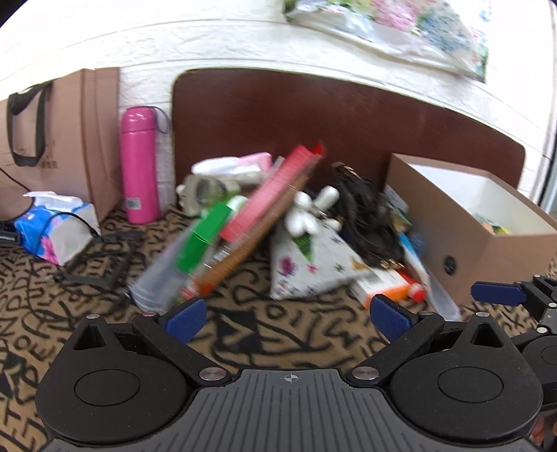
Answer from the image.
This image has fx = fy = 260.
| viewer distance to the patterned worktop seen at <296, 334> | 240 mm |
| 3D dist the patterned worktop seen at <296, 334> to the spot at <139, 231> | 262 mm |
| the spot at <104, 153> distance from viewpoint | 338 mm |
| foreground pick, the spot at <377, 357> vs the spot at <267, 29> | The spot at <377, 357> |
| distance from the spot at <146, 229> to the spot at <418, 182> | 429 mm |
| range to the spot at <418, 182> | 355 mm |
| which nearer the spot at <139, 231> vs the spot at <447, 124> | The spot at <139, 231> |
